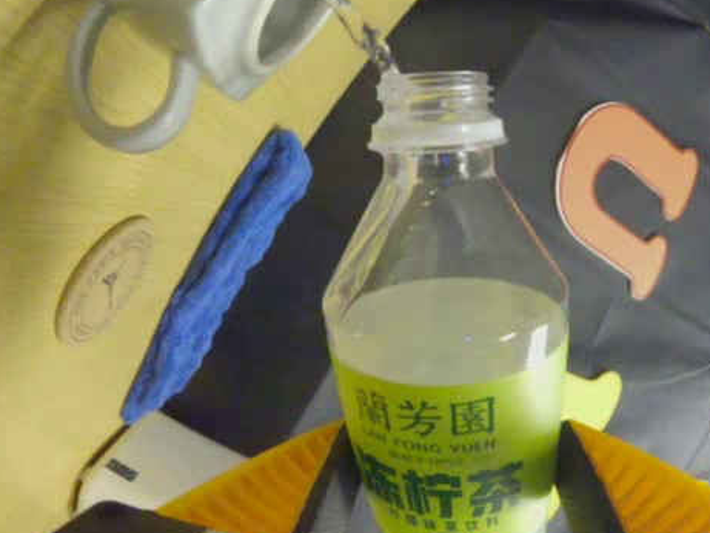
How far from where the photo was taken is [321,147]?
663 millimetres

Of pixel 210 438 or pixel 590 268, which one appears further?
pixel 590 268

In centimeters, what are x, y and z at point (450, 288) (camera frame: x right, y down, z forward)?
(2.1, 0.6, 10.8)

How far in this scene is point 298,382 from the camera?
25.36 inches

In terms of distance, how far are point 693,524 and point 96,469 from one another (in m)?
0.509

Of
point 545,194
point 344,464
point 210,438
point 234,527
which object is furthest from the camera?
point 545,194

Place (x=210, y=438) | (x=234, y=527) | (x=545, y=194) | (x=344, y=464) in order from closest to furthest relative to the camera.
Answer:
(x=234, y=527) < (x=344, y=464) < (x=210, y=438) < (x=545, y=194)

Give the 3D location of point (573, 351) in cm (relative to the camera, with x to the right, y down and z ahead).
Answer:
(33.7, 16.2, 72.1)

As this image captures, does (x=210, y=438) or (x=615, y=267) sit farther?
(x=615, y=267)

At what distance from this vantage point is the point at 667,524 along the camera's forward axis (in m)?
0.076

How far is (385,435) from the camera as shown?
116 mm

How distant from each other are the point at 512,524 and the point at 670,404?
0.859 meters

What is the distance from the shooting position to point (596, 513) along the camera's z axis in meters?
0.091

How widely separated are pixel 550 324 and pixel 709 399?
0.987 meters

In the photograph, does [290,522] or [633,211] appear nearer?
[290,522]

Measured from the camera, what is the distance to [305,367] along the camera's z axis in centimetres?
64.6

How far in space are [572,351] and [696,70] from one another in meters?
0.725

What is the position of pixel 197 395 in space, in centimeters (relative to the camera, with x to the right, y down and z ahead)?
(-21.9, 19.8, 63.2)

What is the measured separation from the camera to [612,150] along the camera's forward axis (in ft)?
2.483

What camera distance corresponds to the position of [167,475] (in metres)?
0.472

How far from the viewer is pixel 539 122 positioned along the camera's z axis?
0.725 metres

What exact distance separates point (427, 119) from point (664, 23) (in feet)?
3.363
